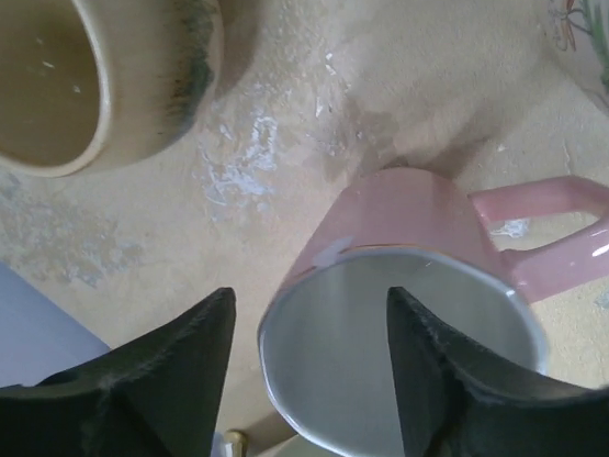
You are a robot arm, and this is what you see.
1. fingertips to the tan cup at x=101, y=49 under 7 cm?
no
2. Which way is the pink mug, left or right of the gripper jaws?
right
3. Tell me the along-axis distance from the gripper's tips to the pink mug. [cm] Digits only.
1.3
